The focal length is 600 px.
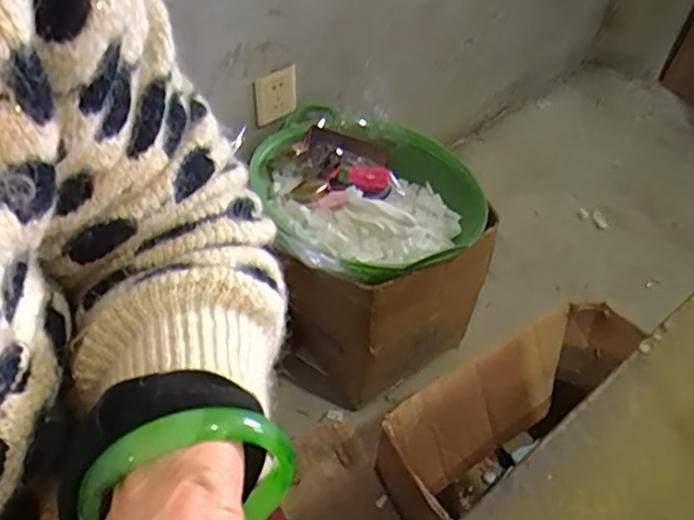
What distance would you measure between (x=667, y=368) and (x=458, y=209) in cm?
72.7

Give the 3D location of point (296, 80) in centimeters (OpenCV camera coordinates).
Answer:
(-9.1, -32.3, 108.1)

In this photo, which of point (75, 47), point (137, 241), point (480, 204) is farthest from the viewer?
point (480, 204)

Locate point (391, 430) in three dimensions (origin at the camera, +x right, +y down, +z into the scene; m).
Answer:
(0.054, 0.205, 0.725)

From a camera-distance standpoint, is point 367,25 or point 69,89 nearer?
point 69,89

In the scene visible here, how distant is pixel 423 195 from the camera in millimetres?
1084

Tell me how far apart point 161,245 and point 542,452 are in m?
0.20

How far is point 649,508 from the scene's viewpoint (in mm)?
273

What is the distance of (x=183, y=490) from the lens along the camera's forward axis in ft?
0.57

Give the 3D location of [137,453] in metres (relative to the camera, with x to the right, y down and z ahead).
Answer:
(-0.068, 0.063, 0.193)

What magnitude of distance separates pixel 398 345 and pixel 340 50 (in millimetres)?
521

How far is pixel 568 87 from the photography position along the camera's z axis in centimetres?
175.1

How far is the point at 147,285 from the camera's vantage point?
25.1 centimetres

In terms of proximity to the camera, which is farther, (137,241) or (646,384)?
(646,384)

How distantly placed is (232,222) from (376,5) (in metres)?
0.80

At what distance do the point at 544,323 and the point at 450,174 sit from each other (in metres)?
0.32

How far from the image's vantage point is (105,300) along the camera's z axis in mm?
253

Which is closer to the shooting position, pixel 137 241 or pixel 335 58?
pixel 137 241

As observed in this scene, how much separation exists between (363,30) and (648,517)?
905 mm

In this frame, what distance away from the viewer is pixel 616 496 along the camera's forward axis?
0.28 m

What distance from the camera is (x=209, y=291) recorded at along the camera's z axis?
0.25 meters

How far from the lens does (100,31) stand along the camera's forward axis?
184 millimetres

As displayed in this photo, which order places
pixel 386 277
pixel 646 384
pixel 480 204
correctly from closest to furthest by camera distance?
pixel 646 384
pixel 386 277
pixel 480 204
